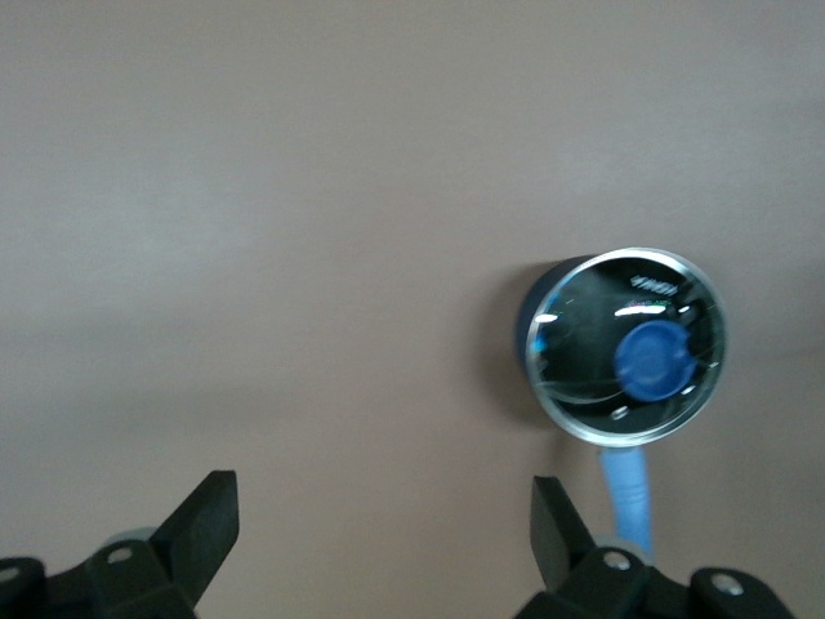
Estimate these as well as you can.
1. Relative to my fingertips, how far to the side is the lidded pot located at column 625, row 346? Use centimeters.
17.3 centimeters to the right
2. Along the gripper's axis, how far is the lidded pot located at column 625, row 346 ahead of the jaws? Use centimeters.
22.6 centimeters
